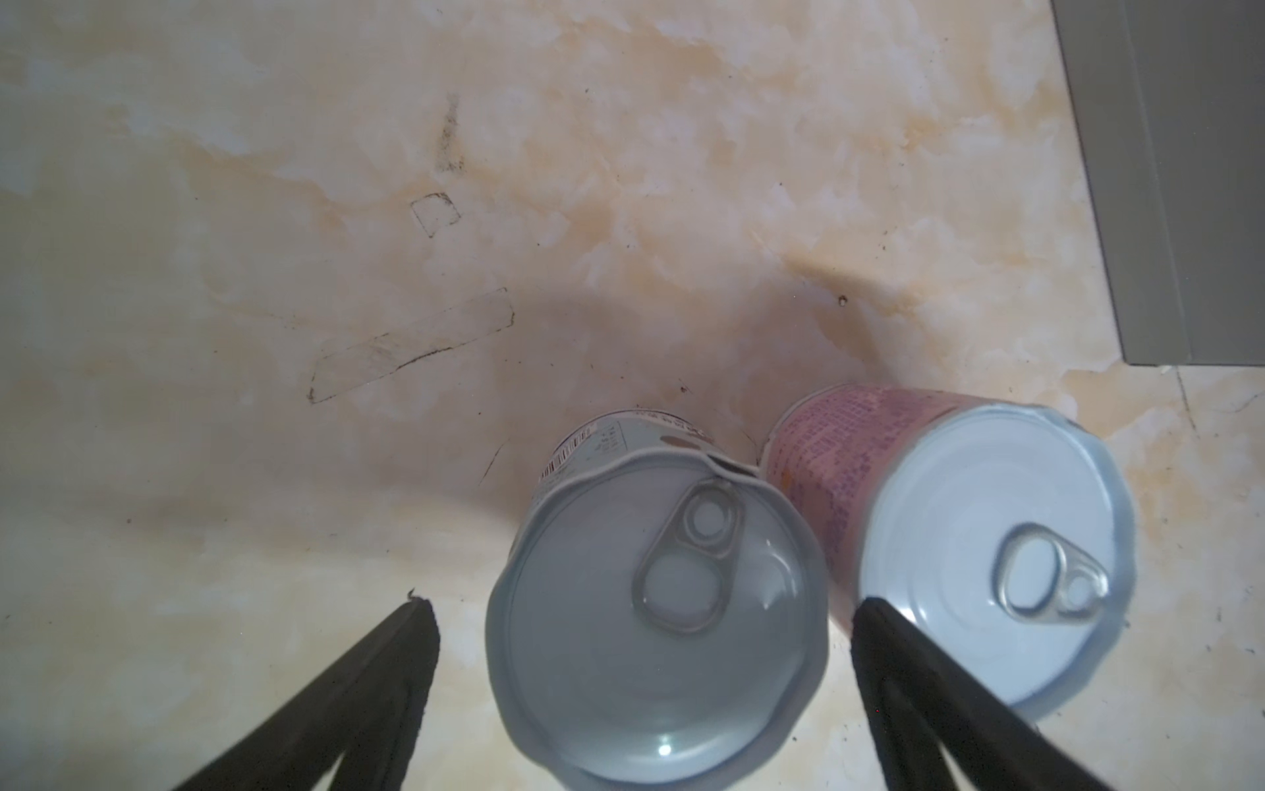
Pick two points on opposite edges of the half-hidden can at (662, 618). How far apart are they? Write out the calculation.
Real size: about 7.4 cm
Endpoints: (511, 554), (818, 685)
Apparent size = sqrt((818 - 511)^2 + (685 - 554)^2) = 334 px
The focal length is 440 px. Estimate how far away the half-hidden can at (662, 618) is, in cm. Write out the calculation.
Depth = focal length * real size / apparent size = 440 * 7.4 / 334 = 9.7 cm
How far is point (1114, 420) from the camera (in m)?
0.178
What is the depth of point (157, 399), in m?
0.136
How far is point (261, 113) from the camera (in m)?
0.135
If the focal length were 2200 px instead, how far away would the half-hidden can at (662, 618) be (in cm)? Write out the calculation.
Depth = focal length * real size / apparent size = 2200 * 7.4 / 334 = 48.7 cm
